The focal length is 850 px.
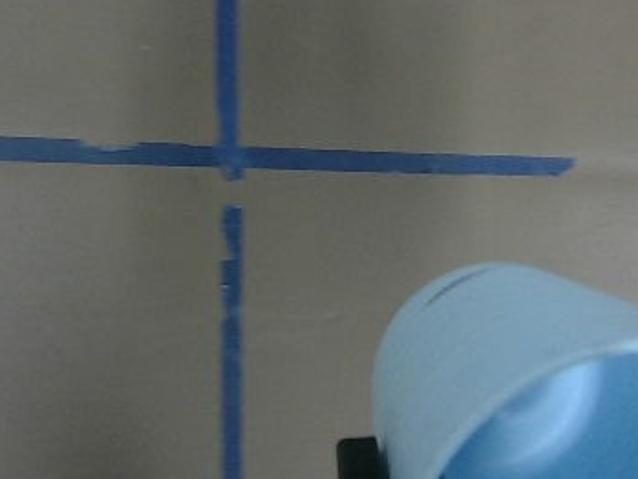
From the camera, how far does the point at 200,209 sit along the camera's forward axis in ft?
1.239

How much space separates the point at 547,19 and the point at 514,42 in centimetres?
2.4

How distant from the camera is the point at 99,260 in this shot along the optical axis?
14.33 inches

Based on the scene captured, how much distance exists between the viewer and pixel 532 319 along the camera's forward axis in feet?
0.544

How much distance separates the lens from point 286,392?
399 mm

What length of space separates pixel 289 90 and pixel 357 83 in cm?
3.4

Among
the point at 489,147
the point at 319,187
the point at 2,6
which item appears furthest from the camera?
the point at 489,147

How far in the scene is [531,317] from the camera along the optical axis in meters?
0.166

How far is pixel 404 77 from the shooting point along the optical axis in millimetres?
408

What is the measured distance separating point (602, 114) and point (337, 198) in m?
0.159

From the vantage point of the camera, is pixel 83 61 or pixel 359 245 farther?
pixel 359 245

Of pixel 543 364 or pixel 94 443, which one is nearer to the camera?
pixel 543 364

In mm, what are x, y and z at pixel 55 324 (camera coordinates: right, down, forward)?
(-111, 36, 360)

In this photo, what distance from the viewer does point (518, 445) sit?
0.705 feet

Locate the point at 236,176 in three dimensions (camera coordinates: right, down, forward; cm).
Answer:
(-3.7, -2.9, 38.2)

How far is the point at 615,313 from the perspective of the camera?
6.56 inches

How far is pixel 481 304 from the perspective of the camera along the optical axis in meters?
0.184

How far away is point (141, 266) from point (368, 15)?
158 millimetres

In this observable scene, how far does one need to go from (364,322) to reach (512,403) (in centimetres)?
19.8

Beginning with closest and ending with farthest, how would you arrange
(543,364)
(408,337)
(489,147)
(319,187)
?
(543,364) < (408,337) < (319,187) < (489,147)

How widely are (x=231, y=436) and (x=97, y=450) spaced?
2.32 inches

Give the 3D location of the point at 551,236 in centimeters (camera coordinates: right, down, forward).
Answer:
(12.1, -0.2, 44.4)

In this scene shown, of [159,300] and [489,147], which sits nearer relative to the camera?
[159,300]
